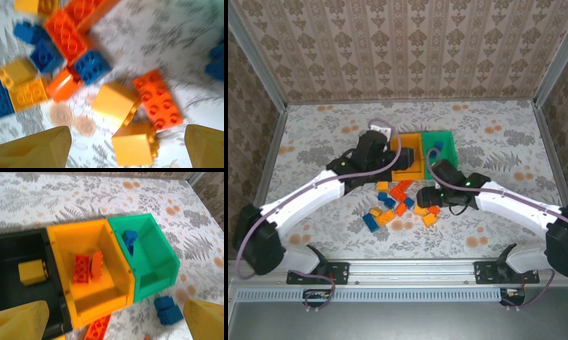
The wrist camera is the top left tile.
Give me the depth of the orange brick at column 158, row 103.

16 centimeters.

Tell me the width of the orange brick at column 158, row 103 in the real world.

3 centimeters.

